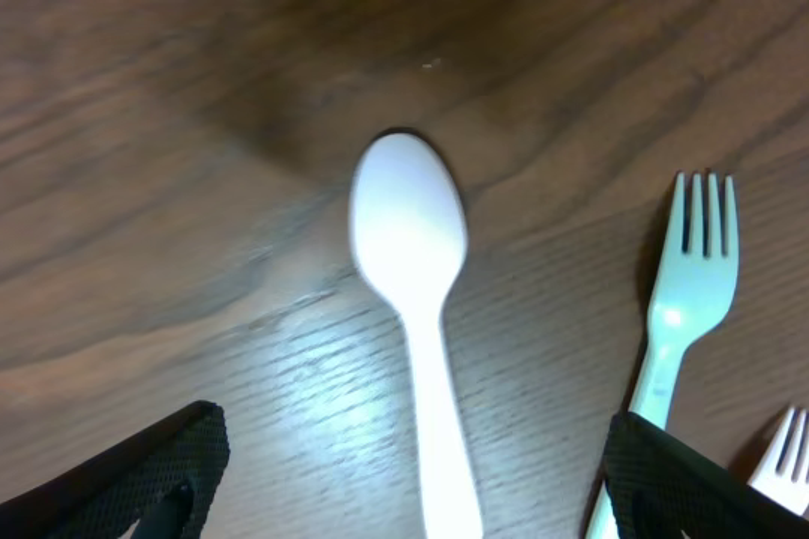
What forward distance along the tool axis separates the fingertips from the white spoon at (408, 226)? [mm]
Looks like 67 millimeters.

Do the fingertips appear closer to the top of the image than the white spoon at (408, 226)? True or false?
False.

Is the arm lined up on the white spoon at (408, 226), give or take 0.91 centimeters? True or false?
False

